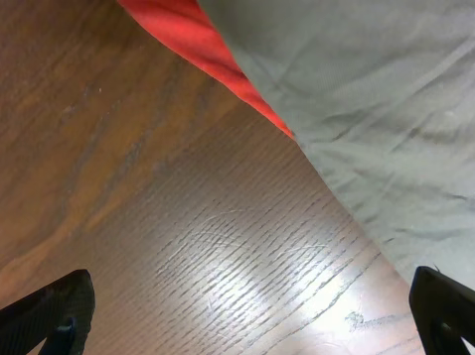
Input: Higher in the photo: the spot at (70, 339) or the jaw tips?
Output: the jaw tips
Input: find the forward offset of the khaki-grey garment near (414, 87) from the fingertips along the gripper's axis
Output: ~12.7 cm
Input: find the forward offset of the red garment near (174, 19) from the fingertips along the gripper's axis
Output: ~13.1 cm
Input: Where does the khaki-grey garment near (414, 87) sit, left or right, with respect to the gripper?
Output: right
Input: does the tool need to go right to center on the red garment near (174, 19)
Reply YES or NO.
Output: NO
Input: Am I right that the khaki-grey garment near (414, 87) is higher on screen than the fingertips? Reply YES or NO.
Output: YES
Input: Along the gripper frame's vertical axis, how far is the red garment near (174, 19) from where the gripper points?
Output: up by 7.7 cm
